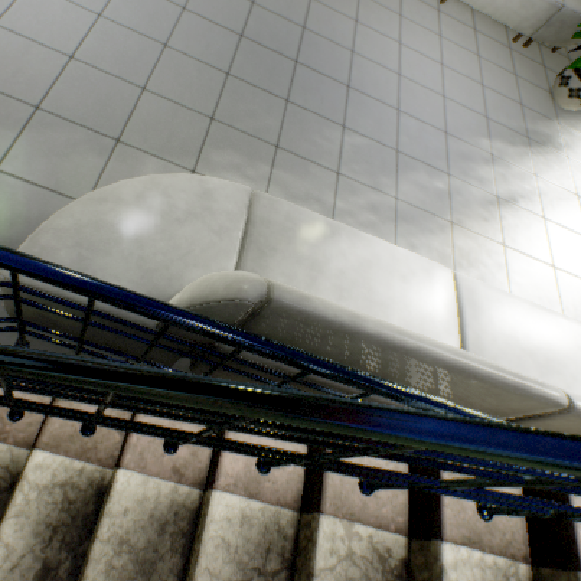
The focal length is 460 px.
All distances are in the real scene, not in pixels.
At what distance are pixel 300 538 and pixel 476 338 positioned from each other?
1.34m

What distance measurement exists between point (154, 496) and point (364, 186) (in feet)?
8.32

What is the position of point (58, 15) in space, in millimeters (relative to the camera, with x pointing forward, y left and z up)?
(2770, 1586, 1883)

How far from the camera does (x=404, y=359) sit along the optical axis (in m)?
1.67

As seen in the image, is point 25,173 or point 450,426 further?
point 25,173

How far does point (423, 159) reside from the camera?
3868mm

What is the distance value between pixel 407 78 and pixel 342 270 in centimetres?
292

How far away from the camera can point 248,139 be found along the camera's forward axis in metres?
3.11

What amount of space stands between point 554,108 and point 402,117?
2340 mm

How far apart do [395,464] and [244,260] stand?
0.95 m

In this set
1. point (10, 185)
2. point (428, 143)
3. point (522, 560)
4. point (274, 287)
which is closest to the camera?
point (274, 287)

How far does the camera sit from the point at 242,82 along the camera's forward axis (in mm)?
3295

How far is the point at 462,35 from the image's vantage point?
5054 millimetres

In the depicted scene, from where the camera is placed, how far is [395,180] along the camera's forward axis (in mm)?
3614

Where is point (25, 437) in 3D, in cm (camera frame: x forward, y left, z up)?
(180, 105, -57)

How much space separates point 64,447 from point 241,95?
258cm

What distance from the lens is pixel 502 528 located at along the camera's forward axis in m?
1.57

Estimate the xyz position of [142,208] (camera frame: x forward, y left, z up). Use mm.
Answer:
(1852, 628, 350)

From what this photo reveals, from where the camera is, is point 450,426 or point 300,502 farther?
point 300,502

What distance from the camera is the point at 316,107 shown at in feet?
11.6

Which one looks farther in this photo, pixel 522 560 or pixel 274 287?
pixel 522 560

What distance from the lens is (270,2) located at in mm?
3825

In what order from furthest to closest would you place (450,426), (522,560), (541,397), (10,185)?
(10,185), (541,397), (522,560), (450,426)
